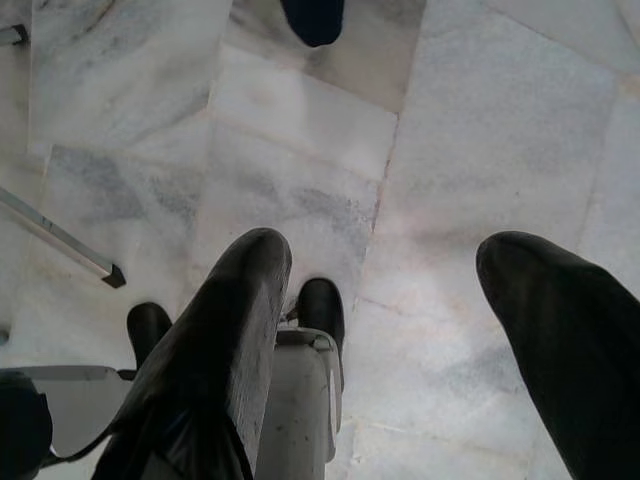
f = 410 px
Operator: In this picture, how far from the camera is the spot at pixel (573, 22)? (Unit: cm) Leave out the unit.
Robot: 62.1
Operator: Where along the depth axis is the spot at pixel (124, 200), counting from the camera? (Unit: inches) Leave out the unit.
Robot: 25.2
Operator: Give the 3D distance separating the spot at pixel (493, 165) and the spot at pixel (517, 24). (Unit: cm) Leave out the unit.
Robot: 22.3
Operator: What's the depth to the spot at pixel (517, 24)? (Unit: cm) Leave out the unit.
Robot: 62.3
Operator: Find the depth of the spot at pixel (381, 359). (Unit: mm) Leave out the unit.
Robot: 620
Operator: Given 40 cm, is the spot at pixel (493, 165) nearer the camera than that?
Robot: No
